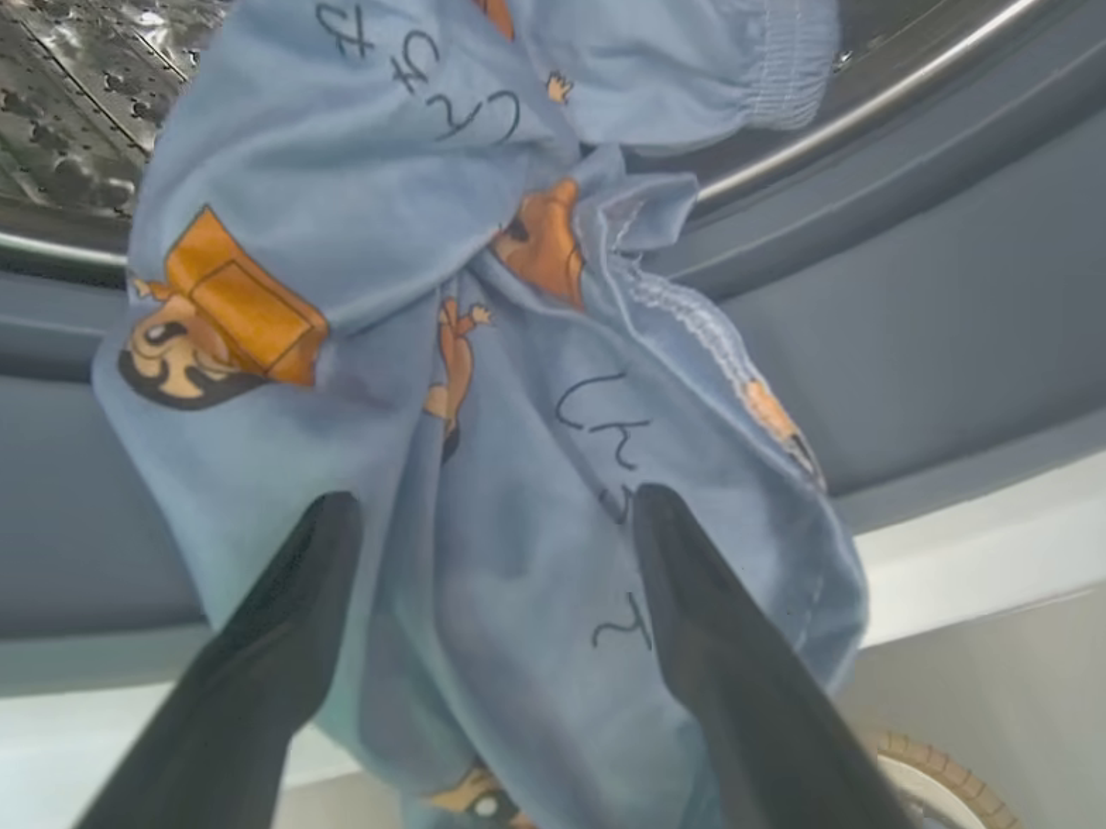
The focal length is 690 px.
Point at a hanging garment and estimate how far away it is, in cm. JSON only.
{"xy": [490, 357], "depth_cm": 11.9}
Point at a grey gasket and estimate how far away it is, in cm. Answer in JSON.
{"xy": [1024, 247], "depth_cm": 12.5}
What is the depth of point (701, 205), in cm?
16.5
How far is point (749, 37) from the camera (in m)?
0.140
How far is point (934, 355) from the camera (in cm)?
12.7
